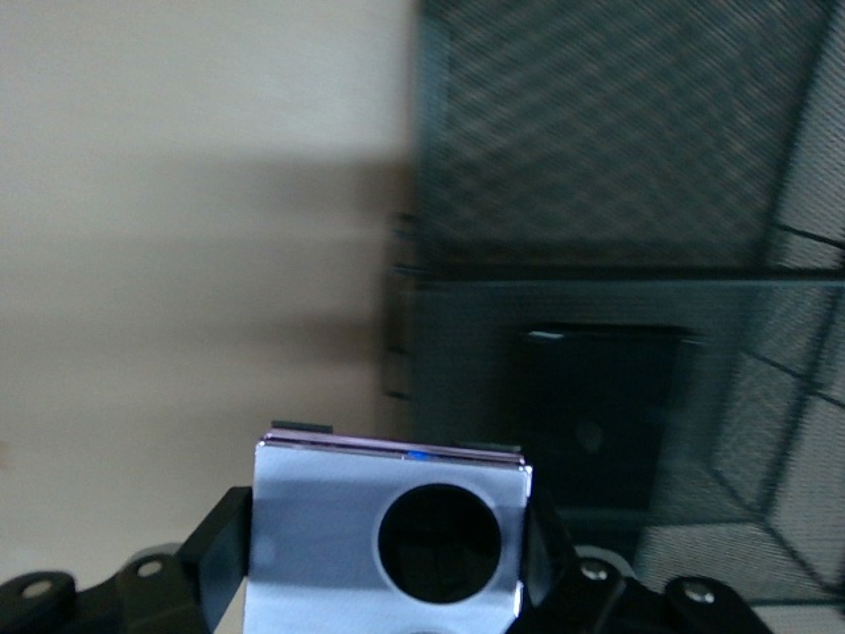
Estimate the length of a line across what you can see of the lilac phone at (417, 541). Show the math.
Actual span: about 7.3 cm
Endpoints: (252, 530), (520, 548)
Span in the image = sqrt((520 - 252)^2 + (548 - 530)^2) = 269 px
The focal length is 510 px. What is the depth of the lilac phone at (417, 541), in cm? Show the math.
Depth = focal length * actual span / span in the image = 510 * 7.3 / 269 = 13.8 cm
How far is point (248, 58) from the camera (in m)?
0.28
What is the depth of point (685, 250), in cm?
33.8
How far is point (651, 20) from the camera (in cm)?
29.1
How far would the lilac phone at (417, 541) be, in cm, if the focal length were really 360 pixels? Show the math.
Depth = focal length * actual span / span in the image = 360 * 7.3 / 269 = 9.8 cm
